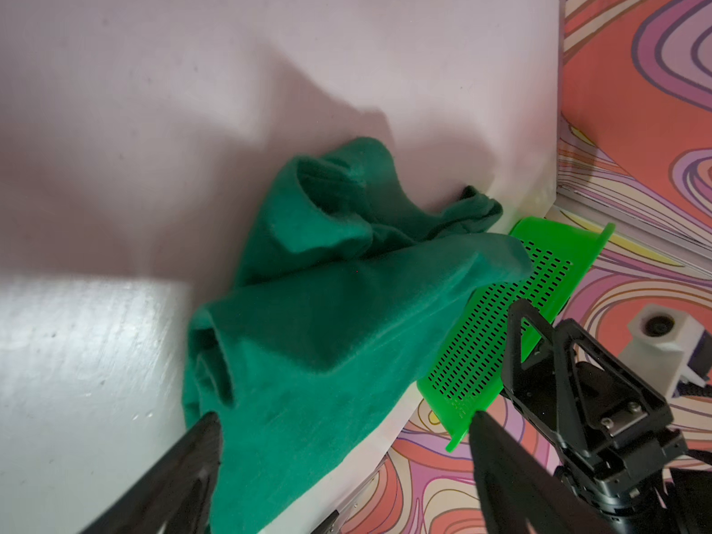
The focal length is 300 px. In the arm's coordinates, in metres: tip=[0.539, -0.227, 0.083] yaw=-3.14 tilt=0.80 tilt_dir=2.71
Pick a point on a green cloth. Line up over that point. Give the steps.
Green cloth: pixel (333, 321)
Where the gripper would land: (237, 305)
Offset right in the image: about 0.018 m
Offset up in the image: about 0.014 m, ignoring height (the point only appears below the landing spot because of the viewpoint)
Image right, in the arm's axes = (cos(yaw), sin(yaw)) = (cos(-3.14), sin(-3.14)) = (-1.000, -0.002)
Image up, in the arm's axes = (-sin(yaw), cos(yaw)) = (0.002, -1.000)
Move = offset right * image right + offset up * image up = 0.018 * (-1.000, -0.002) + 0.014 * (0.002, -1.000) = (-0.018, -0.014) m
Target = tip + move = (0.539, -0.227) + (-0.018, -0.014) = (0.521, -0.241) m
Length of the move = sqrt((-0.018)^2 + (-0.014)^2) = 0.023 m
Lined up already (within 0.02 m)? 0.023 >= 0.02, so no
